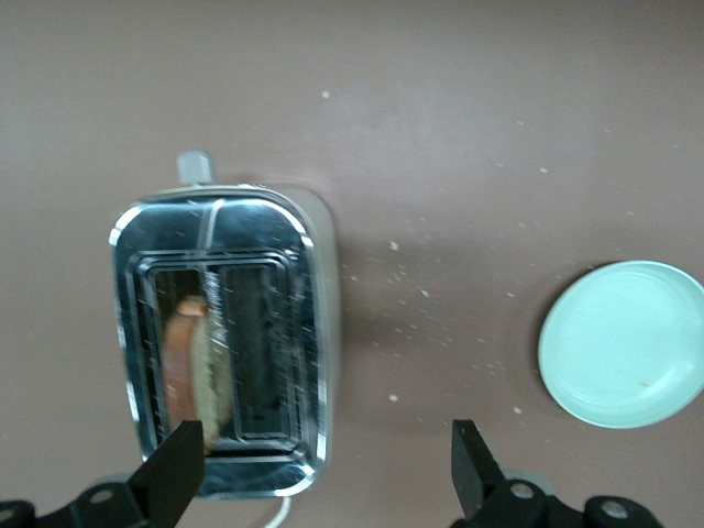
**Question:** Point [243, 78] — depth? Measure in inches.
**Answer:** Point [243, 78] sits about 17.7 in away.

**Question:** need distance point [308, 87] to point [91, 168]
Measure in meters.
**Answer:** Looks like 0.257 m.

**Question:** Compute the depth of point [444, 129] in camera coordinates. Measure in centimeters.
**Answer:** I'd say 45.5 cm.

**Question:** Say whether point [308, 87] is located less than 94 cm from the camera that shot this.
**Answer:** Yes

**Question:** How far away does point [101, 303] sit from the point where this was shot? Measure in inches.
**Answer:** 19.7 in.

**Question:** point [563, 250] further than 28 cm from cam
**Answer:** Yes

